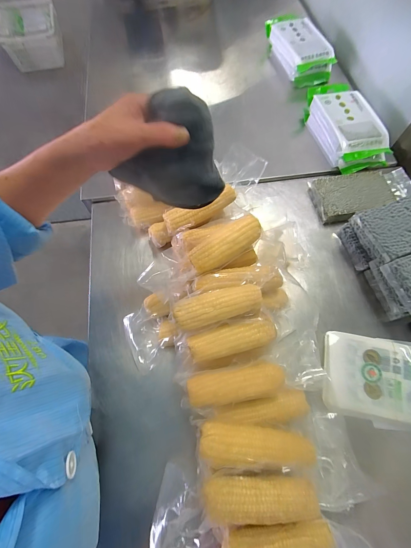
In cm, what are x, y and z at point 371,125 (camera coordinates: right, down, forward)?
(39.9, -35.7, 60.4)

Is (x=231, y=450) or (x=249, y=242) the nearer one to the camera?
(x=231, y=450)

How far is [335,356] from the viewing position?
0.46 m

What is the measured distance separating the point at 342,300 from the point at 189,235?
346 millimetres

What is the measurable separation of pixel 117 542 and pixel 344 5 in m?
2.25

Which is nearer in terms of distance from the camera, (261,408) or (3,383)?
(3,383)

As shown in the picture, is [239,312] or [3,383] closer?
[3,383]

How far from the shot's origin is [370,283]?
1.722 ft

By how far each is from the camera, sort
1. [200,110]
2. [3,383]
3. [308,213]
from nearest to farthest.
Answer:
[3,383] → [200,110] → [308,213]

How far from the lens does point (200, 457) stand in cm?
33.6

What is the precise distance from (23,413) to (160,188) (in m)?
0.27

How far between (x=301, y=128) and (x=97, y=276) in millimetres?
708

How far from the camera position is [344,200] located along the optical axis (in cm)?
58.0

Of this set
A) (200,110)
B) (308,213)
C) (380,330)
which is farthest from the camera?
(308,213)

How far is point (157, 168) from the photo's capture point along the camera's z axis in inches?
11.95

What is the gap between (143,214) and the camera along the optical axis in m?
0.56

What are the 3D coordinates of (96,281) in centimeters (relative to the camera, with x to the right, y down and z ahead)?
(-22.9, 1.6, 52.8)

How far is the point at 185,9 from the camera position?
1098 millimetres

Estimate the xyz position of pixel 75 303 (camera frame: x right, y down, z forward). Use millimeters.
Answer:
(-790, 180, 1527)

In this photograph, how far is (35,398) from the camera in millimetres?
215

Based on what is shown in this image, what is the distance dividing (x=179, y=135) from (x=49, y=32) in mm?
2699

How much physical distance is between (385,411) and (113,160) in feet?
1.85

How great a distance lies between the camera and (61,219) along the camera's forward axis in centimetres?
152.4
